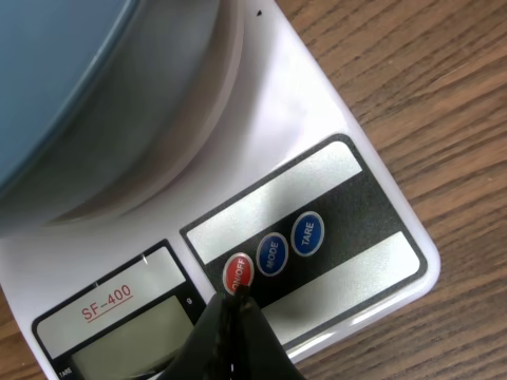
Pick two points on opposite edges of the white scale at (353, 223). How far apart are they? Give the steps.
Real size ~ 15.0 cm
Opposite edges: (25, 339), (358, 125)
Apparent size = sqrt((358 - 25)**2 + (339 - 125)**2) = 396 px
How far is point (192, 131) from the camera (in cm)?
11.3
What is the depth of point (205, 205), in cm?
12.3
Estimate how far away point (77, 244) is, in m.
0.131
